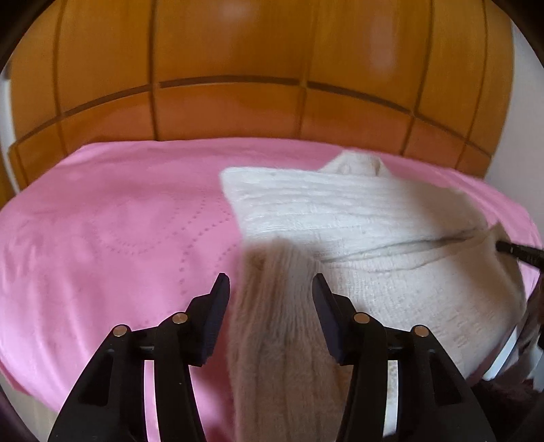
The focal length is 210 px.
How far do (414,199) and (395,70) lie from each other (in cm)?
47.1

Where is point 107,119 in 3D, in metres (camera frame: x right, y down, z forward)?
(-0.438, -0.289, 0.377)

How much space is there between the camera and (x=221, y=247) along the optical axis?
0.193m

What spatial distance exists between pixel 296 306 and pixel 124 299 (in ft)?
0.457

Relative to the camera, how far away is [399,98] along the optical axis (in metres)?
0.452

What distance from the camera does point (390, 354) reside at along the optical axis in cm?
6.1

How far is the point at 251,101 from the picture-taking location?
443mm

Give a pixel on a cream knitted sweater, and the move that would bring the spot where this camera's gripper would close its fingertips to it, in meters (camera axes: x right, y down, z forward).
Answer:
[357, 218], offset (0.083, -0.043, 0.061)

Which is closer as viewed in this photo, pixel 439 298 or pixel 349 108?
pixel 439 298

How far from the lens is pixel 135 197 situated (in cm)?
24.1

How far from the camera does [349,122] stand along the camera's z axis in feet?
1.653

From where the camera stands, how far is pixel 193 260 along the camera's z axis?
17.7cm

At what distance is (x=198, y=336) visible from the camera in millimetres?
69

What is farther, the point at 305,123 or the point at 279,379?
the point at 305,123

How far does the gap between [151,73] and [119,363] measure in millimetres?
557

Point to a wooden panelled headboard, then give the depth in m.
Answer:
[238, 102], 0.439 m

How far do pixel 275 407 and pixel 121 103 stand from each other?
0.632 metres

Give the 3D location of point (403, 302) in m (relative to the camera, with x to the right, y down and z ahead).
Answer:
(0.105, 0.060, 0.137)

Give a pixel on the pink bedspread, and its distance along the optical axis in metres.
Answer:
[119, 238], 0.184 metres

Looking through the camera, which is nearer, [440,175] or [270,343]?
[270,343]
